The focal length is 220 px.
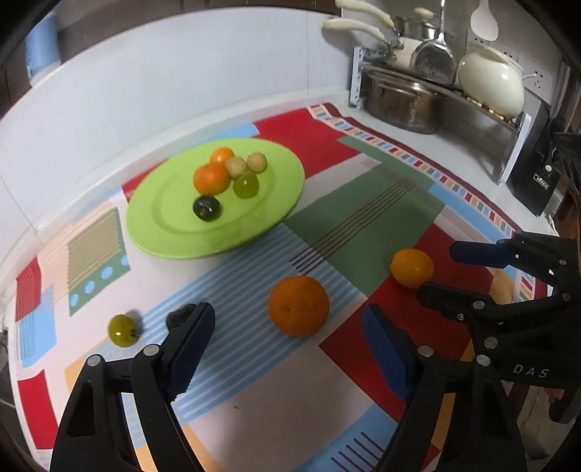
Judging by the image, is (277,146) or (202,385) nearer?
(202,385)

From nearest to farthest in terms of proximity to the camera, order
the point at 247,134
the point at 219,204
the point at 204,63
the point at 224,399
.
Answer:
1. the point at 224,399
2. the point at 219,204
3. the point at 204,63
4. the point at 247,134

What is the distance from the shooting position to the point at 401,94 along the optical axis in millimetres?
327

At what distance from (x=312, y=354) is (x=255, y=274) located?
0.08m

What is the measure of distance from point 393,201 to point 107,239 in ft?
1.17

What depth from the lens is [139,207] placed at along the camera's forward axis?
8.73 inches

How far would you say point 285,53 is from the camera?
0.30 meters

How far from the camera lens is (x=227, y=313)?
0.530 feet

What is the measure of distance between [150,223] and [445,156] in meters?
0.49

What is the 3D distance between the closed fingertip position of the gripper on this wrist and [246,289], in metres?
0.06

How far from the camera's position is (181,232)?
0.20 m

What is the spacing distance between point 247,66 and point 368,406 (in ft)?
1.50

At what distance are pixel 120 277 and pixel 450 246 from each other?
349 mm

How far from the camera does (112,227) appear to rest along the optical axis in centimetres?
22.6

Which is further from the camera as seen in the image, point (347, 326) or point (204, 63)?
point (204, 63)

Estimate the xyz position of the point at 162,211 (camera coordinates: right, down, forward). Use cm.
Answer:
(-14.6, -4.1, 23.0)

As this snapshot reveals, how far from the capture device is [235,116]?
1.055ft

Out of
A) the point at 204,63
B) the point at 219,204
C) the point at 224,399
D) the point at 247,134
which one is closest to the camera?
the point at 224,399

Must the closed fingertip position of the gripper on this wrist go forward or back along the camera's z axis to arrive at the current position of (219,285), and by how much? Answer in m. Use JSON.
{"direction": "forward", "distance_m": 0.046}

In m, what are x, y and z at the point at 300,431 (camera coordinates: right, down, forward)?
(0.008, 0.119, 0.107)

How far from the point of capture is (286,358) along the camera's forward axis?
140 millimetres

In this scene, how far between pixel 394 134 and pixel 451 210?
222 millimetres

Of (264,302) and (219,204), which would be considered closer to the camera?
(264,302)

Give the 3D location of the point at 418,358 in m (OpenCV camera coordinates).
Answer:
(0.047, 0.040, 0.062)

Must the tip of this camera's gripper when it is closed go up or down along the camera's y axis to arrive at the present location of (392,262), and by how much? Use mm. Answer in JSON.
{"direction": "up", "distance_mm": 22}

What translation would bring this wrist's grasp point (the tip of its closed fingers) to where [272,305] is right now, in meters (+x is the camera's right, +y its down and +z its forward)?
(-0.010, 0.003, 0.007)

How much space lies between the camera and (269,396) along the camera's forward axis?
0.12 meters
